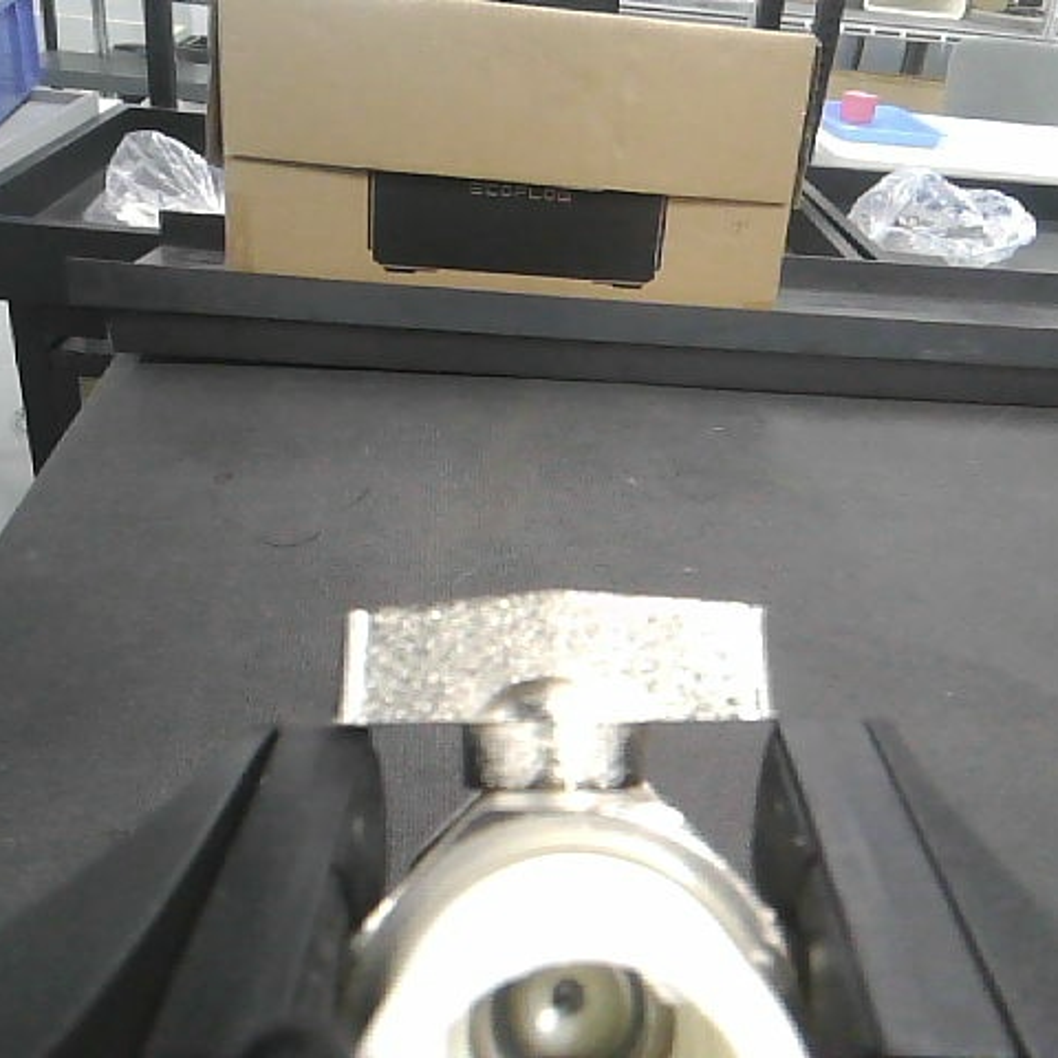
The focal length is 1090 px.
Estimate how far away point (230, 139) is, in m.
0.82
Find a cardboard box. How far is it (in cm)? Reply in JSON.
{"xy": [514, 133], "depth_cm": 83.5}
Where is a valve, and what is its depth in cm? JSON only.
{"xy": [574, 913], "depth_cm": 8.5}
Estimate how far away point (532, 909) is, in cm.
8.6
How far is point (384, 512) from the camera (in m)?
0.72
